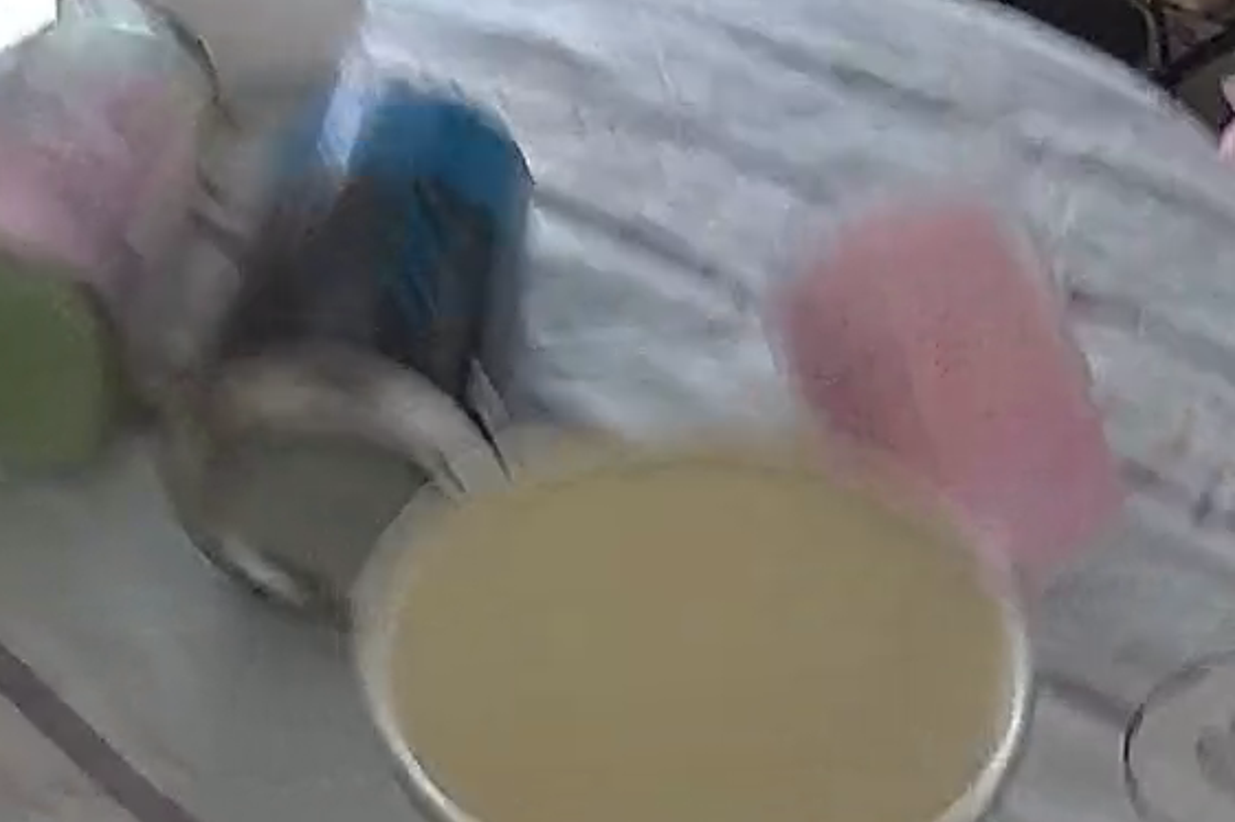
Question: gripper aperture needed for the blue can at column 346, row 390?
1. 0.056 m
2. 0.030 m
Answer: 1. 0.056 m

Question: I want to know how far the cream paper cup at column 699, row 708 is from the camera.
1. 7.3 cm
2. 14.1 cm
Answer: 2. 14.1 cm

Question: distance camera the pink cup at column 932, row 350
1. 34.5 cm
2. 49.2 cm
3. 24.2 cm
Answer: 3. 24.2 cm

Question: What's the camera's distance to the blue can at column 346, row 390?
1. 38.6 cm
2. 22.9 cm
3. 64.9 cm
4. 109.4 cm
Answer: 2. 22.9 cm

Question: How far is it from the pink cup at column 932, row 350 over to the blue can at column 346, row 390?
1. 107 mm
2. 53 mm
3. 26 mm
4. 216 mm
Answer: 1. 107 mm

